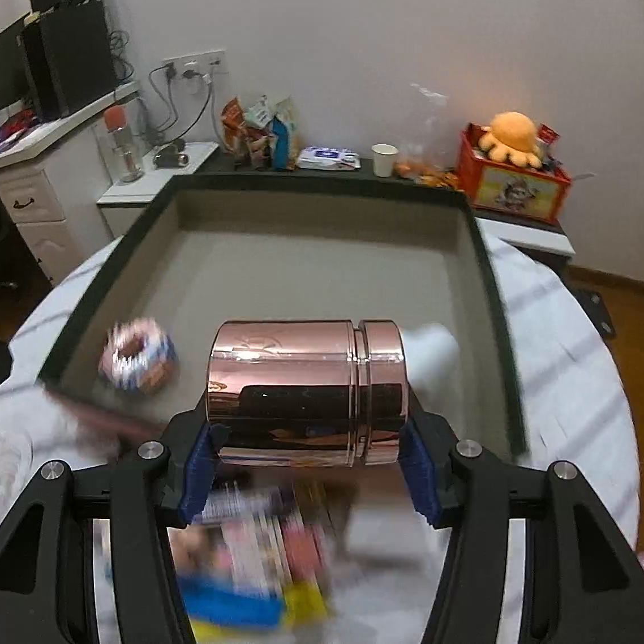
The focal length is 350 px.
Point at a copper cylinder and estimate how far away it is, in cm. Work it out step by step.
Location: (302, 394)
Opposite edges: (206, 393), (407, 393)
Size in the image = 407 - 206 = 201 px
Actual size ≈ 5.1 cm
Depth = focal length × actual size / size in the image = 350 × 5.1 / 201 = 8.9 cm
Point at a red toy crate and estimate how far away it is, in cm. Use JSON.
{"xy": [528, 193], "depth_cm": 82.5}
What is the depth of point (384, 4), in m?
0.720
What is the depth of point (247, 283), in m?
0.288
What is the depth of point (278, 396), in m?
0.084
